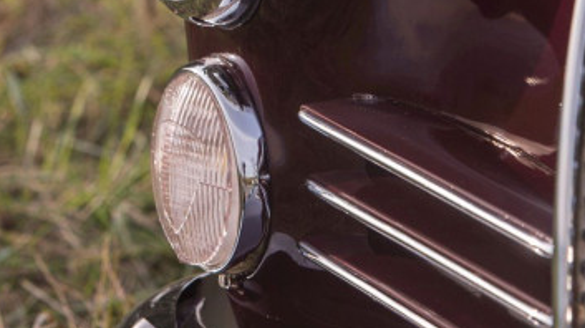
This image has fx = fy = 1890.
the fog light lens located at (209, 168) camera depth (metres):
1.35
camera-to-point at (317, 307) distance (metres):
1.30
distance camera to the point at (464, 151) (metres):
1.22
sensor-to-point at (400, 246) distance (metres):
1.24
